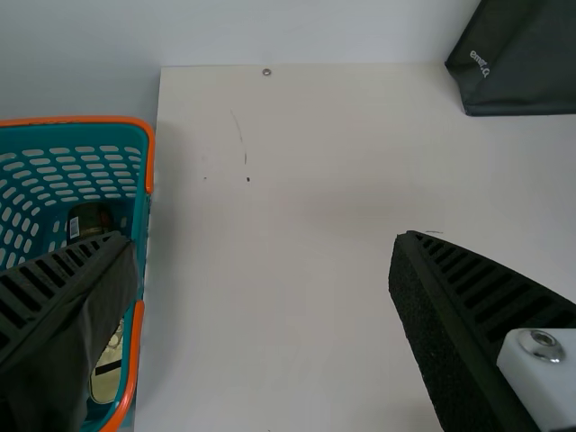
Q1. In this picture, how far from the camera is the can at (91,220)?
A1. 51.7 centimeters

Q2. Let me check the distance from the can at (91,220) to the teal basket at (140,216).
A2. 18.2 centimeters

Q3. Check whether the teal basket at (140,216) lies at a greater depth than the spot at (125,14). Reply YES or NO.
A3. NO

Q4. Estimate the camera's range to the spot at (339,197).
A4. 47.8 centimeters

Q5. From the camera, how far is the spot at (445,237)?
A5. 46.4 centimeters

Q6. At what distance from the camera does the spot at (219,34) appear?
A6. 52.8 centimeters

